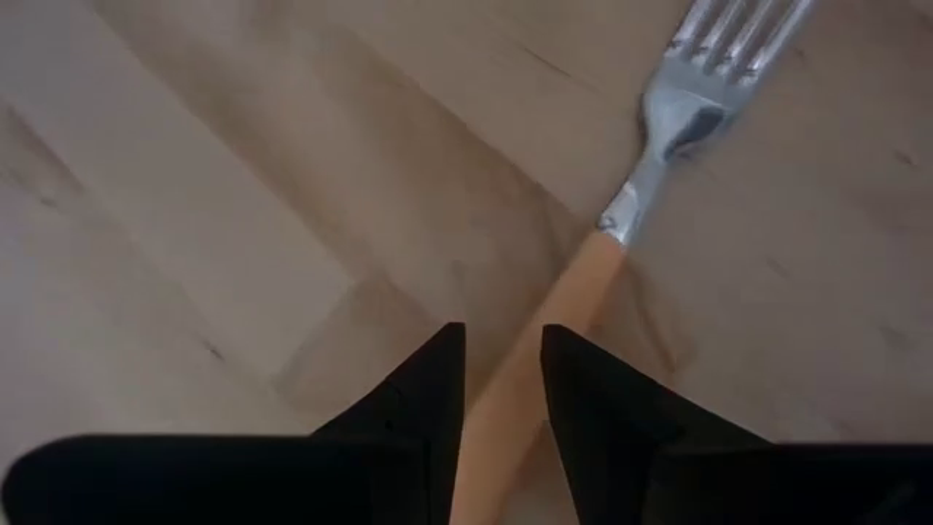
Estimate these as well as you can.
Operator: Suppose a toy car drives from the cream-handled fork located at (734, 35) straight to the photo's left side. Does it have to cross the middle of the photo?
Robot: Yes.
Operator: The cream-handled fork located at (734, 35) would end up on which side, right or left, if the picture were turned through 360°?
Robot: Right.
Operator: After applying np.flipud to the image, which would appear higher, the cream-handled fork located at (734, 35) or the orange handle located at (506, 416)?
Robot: The orange handle.
